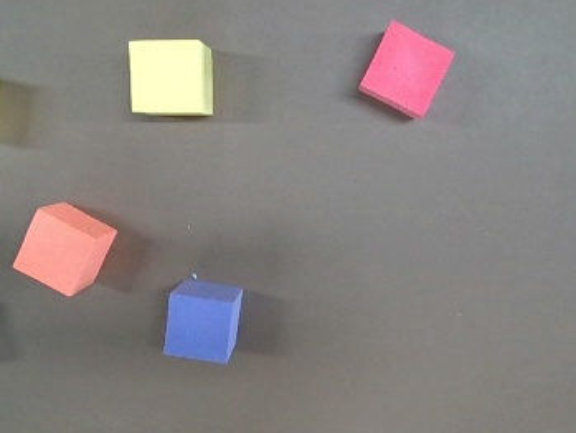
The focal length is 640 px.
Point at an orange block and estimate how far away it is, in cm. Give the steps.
Pixel: (65, 247)
Edges: (46, 283), (82, 212)
Apparent span = √((82 − 46)² + (283 − 212)²) = 80 px
Real span ≈ 7.4 cm
Depth = focal length × real span / apparent span = 640 × 7.4 / 80 = 59.2 cm
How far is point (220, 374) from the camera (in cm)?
66.2
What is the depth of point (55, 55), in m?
0.601
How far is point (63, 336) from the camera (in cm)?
65.9
